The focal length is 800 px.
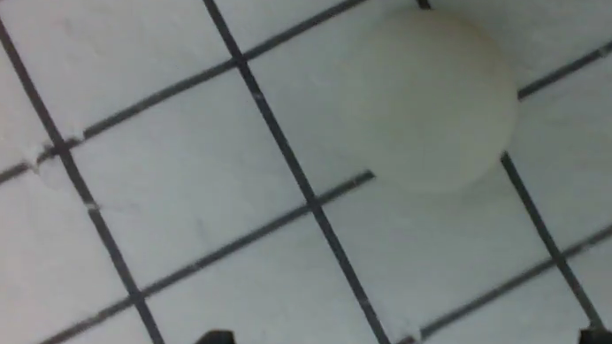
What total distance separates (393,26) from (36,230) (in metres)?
0.11

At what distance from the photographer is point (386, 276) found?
21.2 centimetres

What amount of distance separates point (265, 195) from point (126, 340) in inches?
2.04

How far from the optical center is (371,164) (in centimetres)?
21.6

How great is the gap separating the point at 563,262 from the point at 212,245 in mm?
95

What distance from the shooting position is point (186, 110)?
8.67 inches

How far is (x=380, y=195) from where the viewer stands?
0.21 meters

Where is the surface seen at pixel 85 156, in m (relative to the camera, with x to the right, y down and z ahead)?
(-0.058, -0.004, 0.220)

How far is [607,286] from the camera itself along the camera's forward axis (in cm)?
20.9

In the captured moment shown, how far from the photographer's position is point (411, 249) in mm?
213

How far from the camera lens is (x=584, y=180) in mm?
213

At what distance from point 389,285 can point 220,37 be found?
8.1 cm

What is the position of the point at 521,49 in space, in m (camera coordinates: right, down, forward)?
(0.060, -0.034, 0.218)

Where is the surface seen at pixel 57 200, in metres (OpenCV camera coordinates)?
(-0.065, 0.008, 0.219)

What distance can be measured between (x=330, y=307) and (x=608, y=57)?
10.4cm

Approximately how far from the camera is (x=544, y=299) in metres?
0.21

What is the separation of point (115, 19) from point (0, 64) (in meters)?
0.03

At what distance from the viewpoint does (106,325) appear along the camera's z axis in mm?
215
